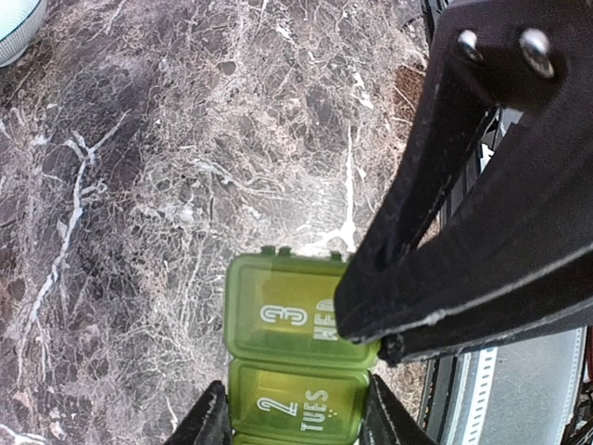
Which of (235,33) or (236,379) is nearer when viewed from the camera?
(236,379)

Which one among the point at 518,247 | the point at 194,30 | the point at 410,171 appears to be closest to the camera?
the point at 518,247

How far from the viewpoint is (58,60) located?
0.654 ft

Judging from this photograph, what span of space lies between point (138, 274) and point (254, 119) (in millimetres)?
153

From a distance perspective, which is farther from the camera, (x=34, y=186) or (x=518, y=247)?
(x=34, y=186)

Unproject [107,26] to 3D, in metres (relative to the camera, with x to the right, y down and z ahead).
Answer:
(-0.165, -0.179, 0.218)

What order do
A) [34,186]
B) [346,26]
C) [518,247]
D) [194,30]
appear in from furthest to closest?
[346,26]
[194,30]
[34,186]
[518,247]

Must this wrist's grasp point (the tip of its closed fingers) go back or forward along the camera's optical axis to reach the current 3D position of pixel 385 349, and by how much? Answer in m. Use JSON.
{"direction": "back", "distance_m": 0.024}

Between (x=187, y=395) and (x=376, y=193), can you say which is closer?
(x=187, y=395)

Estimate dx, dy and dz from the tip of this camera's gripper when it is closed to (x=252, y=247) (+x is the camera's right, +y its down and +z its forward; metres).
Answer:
(-0.030, -0.036, 0.145)

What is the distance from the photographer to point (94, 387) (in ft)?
0.589

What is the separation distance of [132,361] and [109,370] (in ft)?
0.065

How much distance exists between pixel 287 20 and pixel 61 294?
32.1cm

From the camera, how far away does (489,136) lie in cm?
36.3

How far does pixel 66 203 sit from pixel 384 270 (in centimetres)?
22.6

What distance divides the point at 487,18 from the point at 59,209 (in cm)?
25.5

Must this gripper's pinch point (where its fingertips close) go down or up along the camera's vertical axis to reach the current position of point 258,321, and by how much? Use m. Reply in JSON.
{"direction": "up", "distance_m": 0.030}

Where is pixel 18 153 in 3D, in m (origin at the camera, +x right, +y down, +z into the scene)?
(-0.210, -0.055, 0.181)

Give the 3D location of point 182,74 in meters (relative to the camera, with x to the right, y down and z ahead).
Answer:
(-0.090, -0.125, 0.238)

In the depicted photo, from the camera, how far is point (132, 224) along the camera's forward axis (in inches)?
8.25

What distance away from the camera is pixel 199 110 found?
239 millimetres

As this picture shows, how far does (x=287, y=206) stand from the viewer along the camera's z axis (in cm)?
25.3

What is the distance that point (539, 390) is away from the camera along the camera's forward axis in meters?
0.355

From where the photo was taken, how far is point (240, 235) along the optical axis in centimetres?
23.6

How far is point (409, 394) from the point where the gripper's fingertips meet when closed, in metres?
0.239

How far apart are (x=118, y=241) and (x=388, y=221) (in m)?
0.199

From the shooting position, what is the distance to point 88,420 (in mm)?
172
